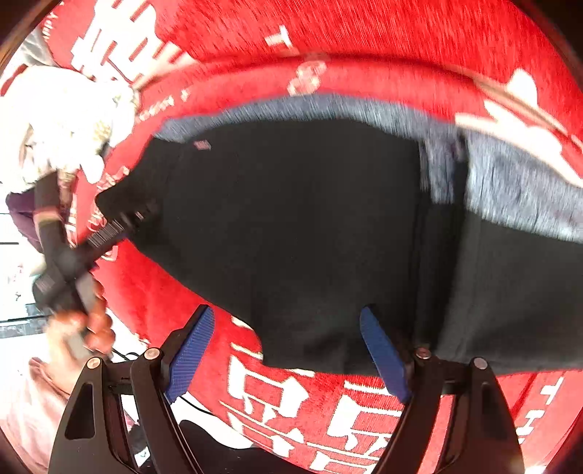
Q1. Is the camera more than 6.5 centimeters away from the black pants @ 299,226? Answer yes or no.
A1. yes

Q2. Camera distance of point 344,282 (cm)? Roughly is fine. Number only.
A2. 14

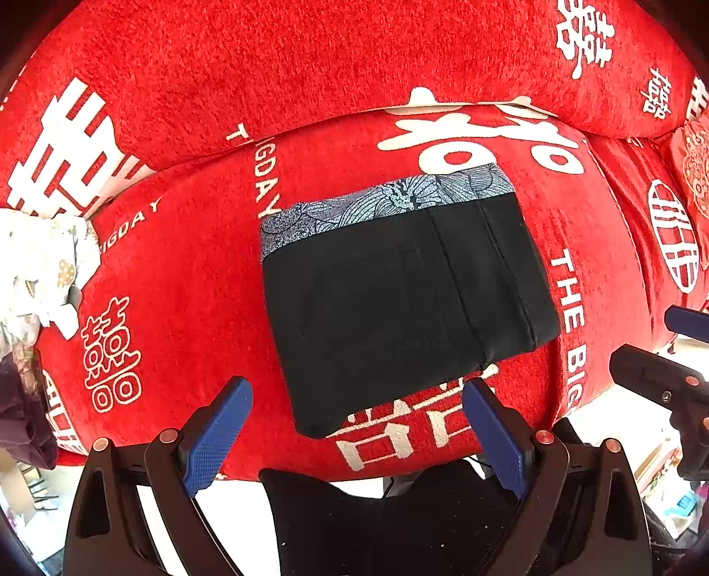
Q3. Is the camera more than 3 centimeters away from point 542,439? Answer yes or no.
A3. yes

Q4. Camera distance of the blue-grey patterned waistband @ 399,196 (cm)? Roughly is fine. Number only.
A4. 24

